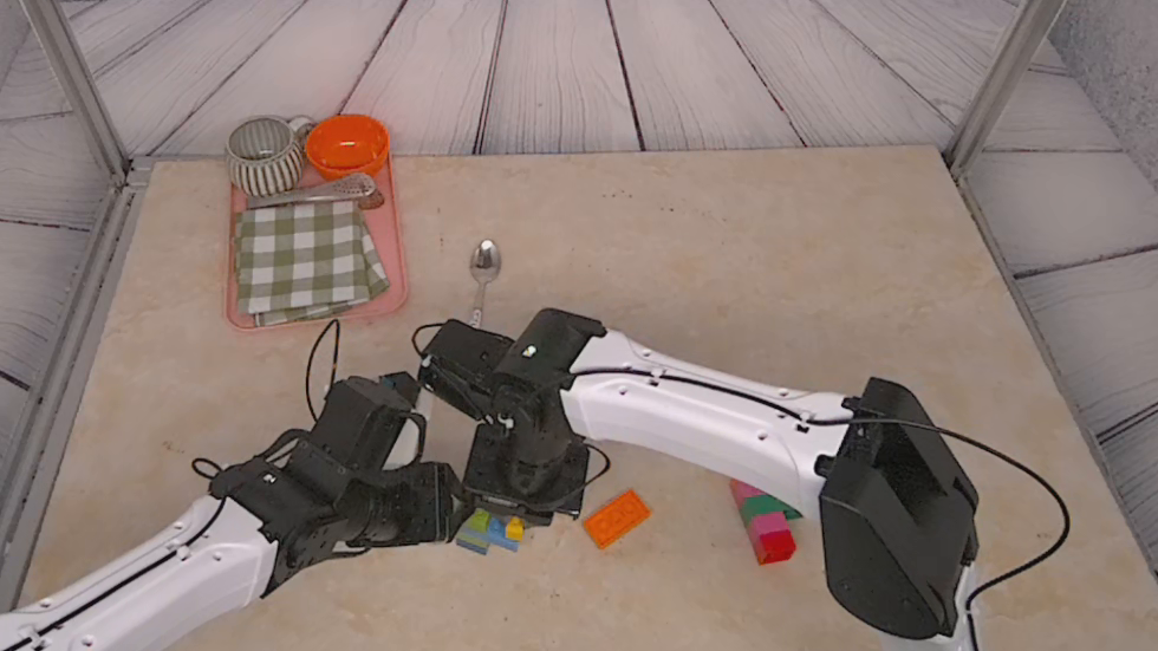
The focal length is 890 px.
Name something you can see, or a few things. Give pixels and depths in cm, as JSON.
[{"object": "orange lego brick", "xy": [616, 520], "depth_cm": 90.3}, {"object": "green checkered cloth", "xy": [308, 256], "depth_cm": 111.8}, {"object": "metal utensil on tray", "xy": [358, 190], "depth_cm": 113.9}, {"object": "pink tray", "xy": [385, 222], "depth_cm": 115.7}, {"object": "striped grey mug", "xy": [264, 160], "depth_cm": 113.7}, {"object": "orange bowl", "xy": [340, 147], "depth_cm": 120.7}]
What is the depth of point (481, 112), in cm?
121.8
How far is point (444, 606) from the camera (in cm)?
85.2
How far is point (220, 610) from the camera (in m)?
0.56
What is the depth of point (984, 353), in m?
1.04
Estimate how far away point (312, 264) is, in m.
1.11
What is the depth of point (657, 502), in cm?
91.5
